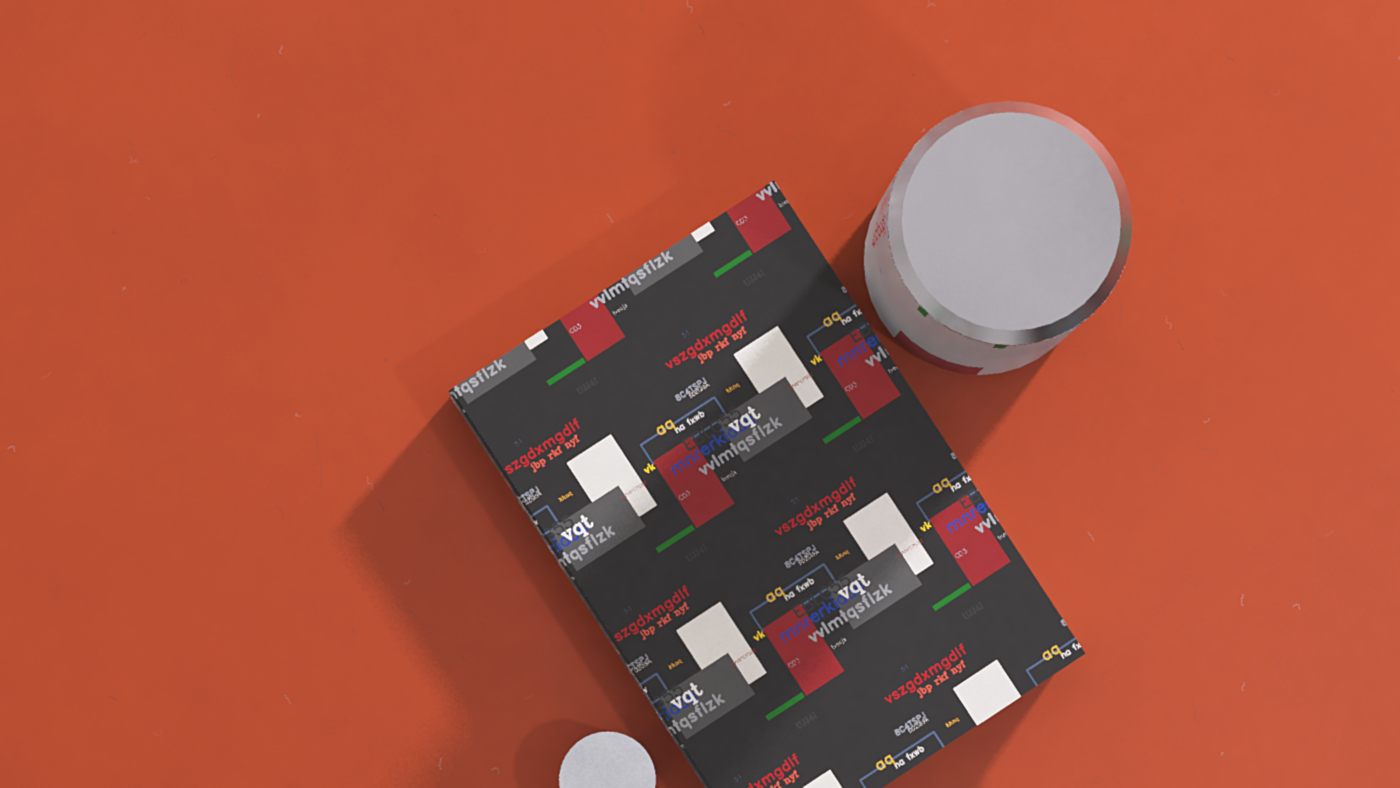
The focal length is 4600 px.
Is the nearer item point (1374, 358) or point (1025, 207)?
point (1025, 207)

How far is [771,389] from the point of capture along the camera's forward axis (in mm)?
1460

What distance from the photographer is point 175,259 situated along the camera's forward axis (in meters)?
1.482

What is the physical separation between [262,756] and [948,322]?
0.270m

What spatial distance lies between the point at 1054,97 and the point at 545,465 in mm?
207

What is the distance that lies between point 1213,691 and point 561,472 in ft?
0.730

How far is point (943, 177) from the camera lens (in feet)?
4.532

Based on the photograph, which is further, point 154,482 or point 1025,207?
point 154,482

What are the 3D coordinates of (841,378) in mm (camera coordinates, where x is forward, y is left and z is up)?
(1461, -45, 5)

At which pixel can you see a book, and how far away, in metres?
(765,514), 1.456 metres

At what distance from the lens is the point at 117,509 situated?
147.4 centimetres

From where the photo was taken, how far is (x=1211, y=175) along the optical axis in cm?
149.6

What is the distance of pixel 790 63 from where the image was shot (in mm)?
1494

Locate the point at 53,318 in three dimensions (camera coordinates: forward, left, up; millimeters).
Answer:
(1479, 208, 24)

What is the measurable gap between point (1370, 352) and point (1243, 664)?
110 millimetres

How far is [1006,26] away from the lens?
1.497 m

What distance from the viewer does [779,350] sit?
1.461 metres
